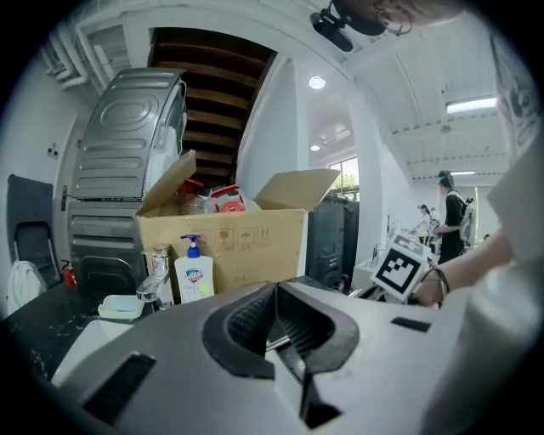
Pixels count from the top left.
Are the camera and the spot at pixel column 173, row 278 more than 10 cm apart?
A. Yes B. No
A
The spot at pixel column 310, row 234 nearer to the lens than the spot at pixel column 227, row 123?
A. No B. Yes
B
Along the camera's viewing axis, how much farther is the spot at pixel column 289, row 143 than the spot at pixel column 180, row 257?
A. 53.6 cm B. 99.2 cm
A
